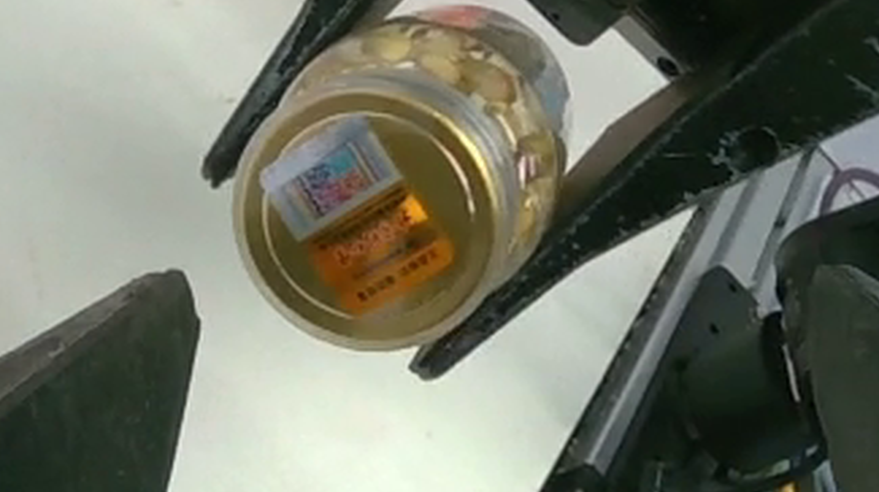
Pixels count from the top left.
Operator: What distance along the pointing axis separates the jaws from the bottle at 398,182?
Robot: The bottle at 398,182: 10 mm.
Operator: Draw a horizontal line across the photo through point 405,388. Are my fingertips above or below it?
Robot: The fingertips appear above point 405,388 in the photo.
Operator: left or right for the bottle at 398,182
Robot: Easy: left.
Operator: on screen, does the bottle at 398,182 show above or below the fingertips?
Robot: The bottle at 398,182 appears above the fingertips in the photo.
